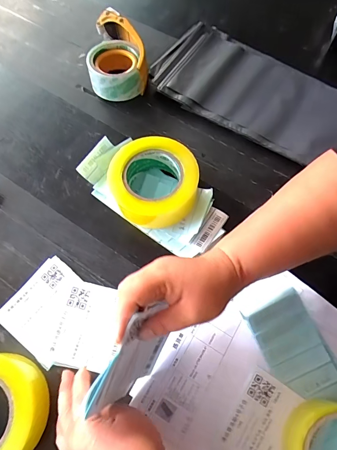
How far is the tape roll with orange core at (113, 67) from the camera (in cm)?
54.9
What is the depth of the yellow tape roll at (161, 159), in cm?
45.8
